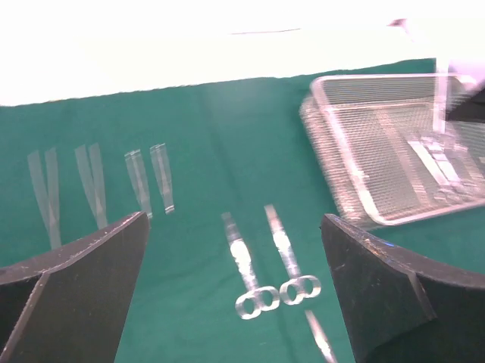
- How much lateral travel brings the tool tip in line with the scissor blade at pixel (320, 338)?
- right by 10.8 centimeters
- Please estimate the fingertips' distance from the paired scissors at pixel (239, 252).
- about 25.2 centimeters
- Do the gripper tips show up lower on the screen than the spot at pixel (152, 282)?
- no
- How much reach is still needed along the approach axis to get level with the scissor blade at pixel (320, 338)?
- about 0.7 centimeters
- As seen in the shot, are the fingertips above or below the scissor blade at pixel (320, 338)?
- above
